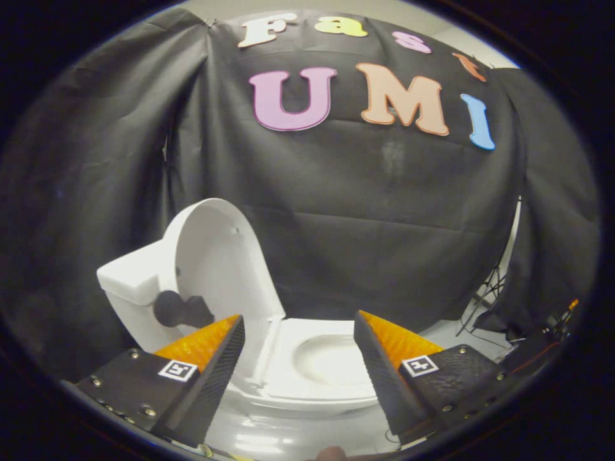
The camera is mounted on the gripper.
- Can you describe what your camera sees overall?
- A white toilet stands on a pale, shiny floor in front of a black cloth backdrop, with colourful letters fixed along the top. My two gripper fingers, with orange parts and square black-and-white markers, reach in from the bottom. Some dark cables are on the right.
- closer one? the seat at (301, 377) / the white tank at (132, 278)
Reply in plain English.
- Of the white tank at (132, 278) and the seat at (301, 377), the one nearer the lens is the white tank.
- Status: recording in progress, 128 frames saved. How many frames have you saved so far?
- I have saved 128 frames so far.
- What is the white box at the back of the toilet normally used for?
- Holding water for flushing
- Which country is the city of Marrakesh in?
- Morocco
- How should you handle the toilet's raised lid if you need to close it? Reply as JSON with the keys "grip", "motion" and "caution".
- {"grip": "hold the lid lightly by its outer rim", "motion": "swing it down slowly about its hinges", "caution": "don't let it drop or force the hinges"}
